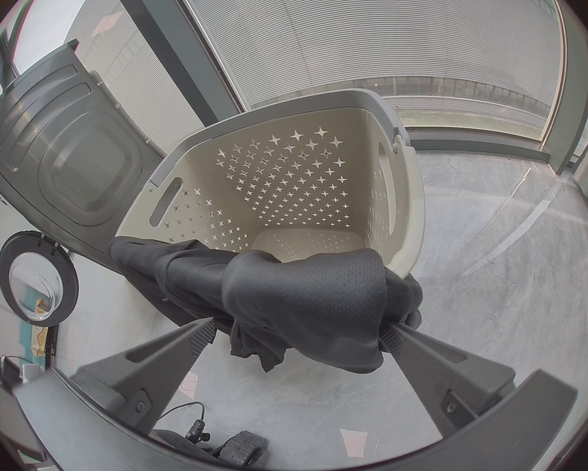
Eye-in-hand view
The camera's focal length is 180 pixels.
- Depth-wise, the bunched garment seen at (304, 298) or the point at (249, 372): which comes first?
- the bunched garment seen at (304, 298)
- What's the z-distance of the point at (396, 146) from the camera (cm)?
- around 12.1 cm
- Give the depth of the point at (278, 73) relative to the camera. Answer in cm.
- around 46.2 cm
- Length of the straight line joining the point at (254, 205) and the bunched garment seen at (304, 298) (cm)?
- around 40.9 cm
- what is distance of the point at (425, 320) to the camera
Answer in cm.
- around 31.4 cm
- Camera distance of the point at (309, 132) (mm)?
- around 251 mm
